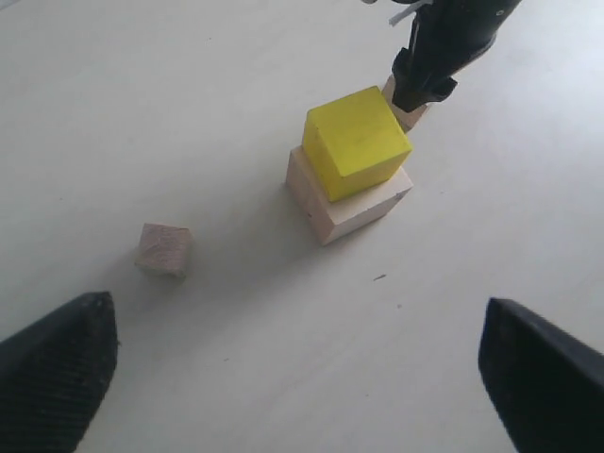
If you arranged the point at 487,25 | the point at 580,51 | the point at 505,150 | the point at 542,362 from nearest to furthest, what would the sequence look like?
the point at 542,362 < the point at 487,25 < the point at 505,150 < the point at 580,51

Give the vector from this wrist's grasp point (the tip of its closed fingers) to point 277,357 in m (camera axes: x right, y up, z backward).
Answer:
(-0.022, -0.106, -0.303)

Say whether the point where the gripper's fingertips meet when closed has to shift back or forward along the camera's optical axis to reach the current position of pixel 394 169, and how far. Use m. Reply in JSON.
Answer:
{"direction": "forward", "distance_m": 0.260}

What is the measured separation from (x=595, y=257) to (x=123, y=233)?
47.5 centimetres

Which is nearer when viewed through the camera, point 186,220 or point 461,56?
point 461,56

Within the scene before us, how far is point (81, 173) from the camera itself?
18.12 inches

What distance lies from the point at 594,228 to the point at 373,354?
27.4 centimetres

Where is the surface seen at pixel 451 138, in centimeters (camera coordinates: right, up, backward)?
(16.6, 7.4, -51.3)

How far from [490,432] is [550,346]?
0.392 m

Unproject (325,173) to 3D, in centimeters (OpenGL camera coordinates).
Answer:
(2.0, 2.6, -36.8)

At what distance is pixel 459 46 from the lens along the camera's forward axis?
305 millimetres

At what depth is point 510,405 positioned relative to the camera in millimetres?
107

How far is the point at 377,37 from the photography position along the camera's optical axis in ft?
1.789

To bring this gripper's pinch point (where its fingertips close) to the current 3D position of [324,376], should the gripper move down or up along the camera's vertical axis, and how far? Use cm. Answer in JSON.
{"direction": "down", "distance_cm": 12.2}

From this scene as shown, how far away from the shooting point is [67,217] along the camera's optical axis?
0.445m

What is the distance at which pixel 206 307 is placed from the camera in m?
0.431

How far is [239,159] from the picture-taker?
481 mm

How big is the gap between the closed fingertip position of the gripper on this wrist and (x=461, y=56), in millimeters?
256

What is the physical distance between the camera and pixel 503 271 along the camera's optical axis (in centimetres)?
47.0

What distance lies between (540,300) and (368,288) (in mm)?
172

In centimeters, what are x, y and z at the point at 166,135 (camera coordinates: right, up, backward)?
(-13.8, 7.3, -48.2)

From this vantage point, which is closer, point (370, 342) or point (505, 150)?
point (370, 342)

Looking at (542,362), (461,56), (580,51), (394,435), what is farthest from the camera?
(580,51)

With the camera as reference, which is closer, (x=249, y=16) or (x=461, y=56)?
(x=461, y=56)

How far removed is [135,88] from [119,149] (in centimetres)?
7.2

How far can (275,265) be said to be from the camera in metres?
0.449

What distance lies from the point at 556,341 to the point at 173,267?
13.72 inches
